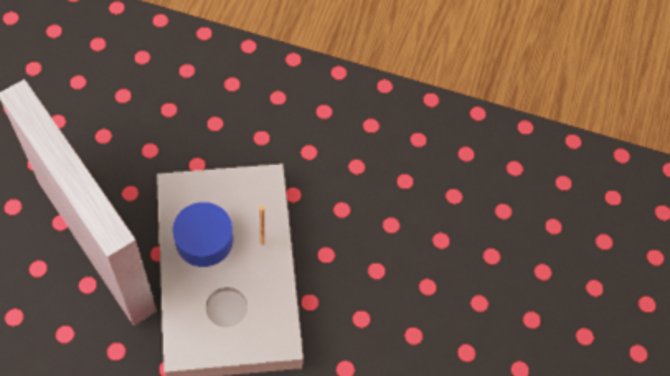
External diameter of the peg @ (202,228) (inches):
2 inches
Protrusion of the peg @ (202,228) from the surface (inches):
1 inch
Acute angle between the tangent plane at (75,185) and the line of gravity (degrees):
89°
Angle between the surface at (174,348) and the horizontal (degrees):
0°
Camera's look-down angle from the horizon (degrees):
63°
